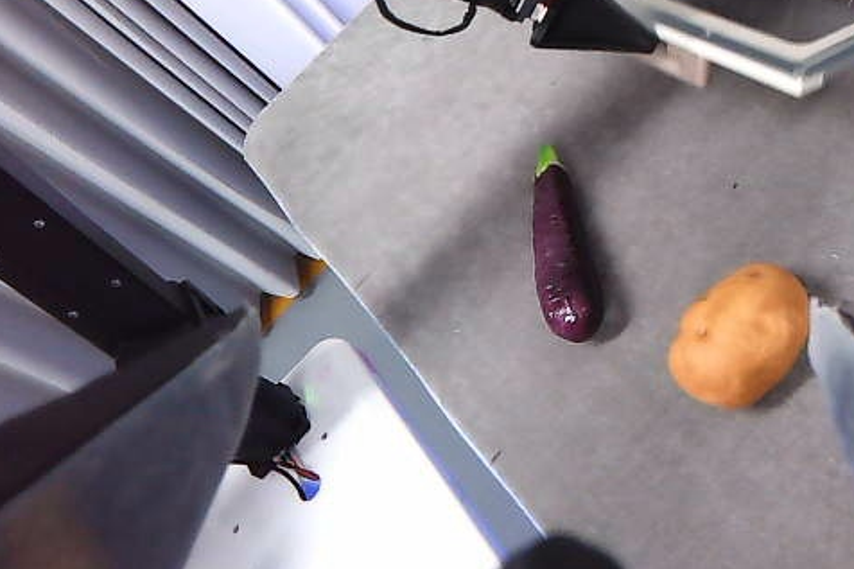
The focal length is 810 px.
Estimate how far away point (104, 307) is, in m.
0.495
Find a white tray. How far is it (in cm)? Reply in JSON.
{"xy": [383, 507], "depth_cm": 55.9}
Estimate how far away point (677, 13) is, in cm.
55.5
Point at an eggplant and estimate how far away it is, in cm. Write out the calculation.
Location: (562, 255)
Endpoints: (533, 250), (588, 240)
Size in pixels = sqrt((588 - 533)^2 + (250 - 240)^2) = 56 px
True size: about 4.0 cm
Distance = focal length * true size / size in pixels = 810 * 4.0 / 56 = 57.9 cm
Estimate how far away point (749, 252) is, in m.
0.534
